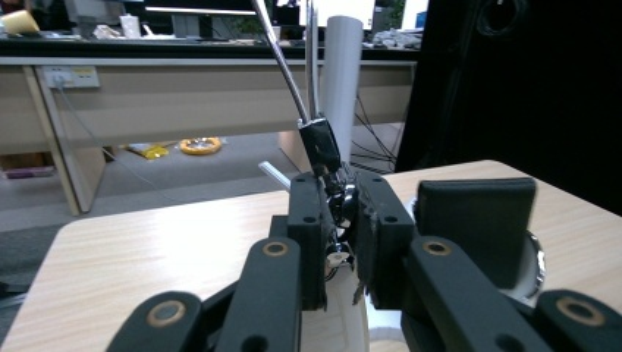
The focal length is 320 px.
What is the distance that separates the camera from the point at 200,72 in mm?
1413

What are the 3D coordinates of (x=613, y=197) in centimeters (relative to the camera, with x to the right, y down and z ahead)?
(86.8, 6.0, 90.7)

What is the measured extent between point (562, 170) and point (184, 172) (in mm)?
1837

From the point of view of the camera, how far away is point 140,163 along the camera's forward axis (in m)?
2.000

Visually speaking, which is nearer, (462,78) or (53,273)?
(53,273)

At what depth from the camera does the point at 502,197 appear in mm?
268

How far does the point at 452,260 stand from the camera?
0.066 meters

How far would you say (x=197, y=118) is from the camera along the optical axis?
1.502 metres

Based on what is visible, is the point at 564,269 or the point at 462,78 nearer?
the point at 564,269

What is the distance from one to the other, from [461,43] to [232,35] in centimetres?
138.4

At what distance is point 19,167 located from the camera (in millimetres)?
1741

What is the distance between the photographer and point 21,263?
3.899ft

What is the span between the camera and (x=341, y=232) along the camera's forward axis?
0.099 metres

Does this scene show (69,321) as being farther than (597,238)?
No

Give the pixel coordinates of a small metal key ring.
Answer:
(339,201)

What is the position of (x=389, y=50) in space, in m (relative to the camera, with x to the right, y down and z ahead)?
(0.370, -0.594, 1.500)

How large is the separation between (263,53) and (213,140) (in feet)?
3.846

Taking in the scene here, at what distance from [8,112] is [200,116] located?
70.1 centimetres
